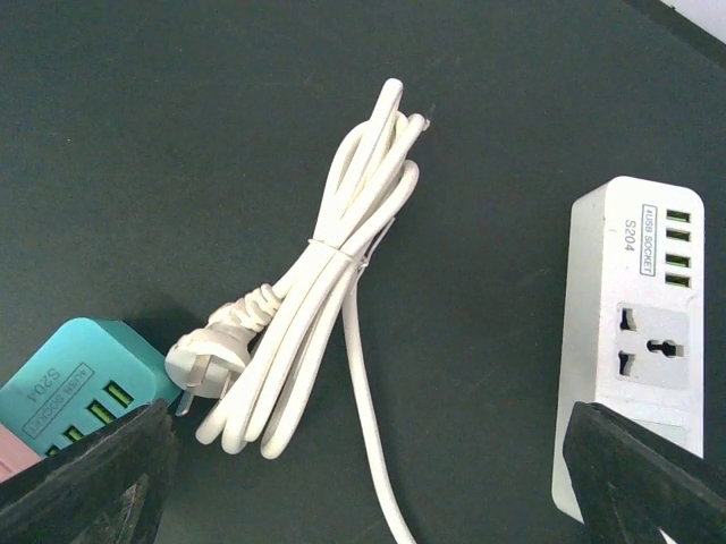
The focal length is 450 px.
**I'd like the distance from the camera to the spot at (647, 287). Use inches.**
8 inches

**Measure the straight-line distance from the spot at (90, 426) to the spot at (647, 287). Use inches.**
9 inches

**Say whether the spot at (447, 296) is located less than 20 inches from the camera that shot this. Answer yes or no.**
yes

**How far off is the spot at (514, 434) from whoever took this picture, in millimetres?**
213 millimetres

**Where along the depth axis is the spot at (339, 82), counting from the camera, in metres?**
0.24 metres

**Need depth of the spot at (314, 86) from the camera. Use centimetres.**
24 centimetres

